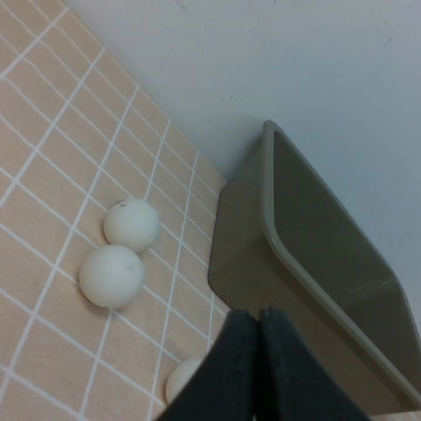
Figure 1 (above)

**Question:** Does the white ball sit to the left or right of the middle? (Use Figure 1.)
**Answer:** left

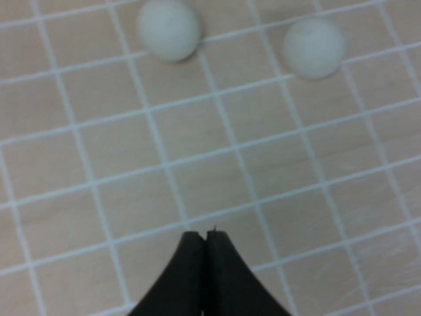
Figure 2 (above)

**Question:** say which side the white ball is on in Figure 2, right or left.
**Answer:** right

